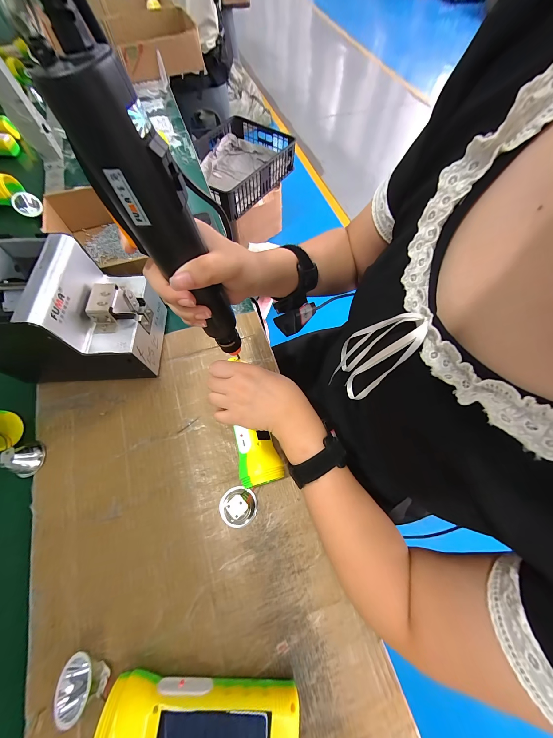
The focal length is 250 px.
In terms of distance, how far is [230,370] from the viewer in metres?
0.29

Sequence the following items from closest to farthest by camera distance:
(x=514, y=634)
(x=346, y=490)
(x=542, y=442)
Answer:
(x=542, y=442) → (x=514, y=634) → (x=346, y=490)

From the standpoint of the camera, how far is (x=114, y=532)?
0.970ft

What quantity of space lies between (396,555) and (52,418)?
1.468 ft

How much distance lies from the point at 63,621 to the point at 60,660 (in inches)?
1.16

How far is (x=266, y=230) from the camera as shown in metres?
1.44

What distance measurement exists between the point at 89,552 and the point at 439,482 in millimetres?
369

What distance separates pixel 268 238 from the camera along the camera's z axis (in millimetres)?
1509

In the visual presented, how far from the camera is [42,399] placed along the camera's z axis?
0.36 meters

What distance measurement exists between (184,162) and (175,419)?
2.000 feet

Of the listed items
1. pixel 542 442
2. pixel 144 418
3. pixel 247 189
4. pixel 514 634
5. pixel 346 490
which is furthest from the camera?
pixel 247 189

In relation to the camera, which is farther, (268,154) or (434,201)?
(268,154)

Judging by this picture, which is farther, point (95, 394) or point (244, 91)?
point (244, 91)

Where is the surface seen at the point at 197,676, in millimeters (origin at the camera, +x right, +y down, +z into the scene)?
(-76, 295, 239)

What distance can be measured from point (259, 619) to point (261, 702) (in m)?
0.05

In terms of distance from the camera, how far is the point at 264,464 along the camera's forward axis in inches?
11.04

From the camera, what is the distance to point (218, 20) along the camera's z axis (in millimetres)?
1013

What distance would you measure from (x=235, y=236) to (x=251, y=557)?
1451 mm

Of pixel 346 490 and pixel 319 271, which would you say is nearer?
pixel 346 490

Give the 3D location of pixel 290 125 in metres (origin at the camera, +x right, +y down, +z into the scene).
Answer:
(0.113, -1.992, 2.066)

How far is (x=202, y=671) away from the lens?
24.5 cm

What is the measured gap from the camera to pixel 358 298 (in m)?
0.28

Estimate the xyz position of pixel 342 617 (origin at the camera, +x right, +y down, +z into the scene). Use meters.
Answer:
(0.071, 0.266, 0.264)
